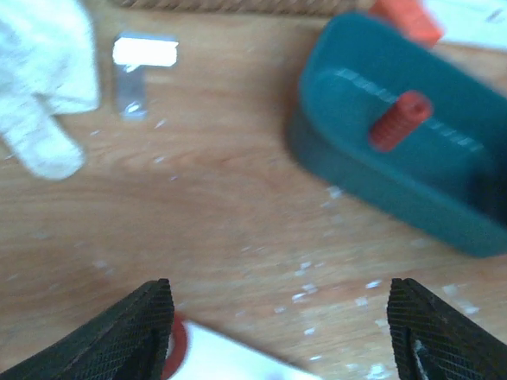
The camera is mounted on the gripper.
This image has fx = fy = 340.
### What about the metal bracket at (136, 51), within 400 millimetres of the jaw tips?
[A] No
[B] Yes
B

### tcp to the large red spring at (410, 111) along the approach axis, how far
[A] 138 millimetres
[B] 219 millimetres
B

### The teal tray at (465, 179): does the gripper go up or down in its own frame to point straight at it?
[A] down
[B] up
A

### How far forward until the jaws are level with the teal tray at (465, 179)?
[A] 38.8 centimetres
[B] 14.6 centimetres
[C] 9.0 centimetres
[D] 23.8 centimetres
D

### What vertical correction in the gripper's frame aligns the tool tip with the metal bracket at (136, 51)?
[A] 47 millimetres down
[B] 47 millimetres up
B

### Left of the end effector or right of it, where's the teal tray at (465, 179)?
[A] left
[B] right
B

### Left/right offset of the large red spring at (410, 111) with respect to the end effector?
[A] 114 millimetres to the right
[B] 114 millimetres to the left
A

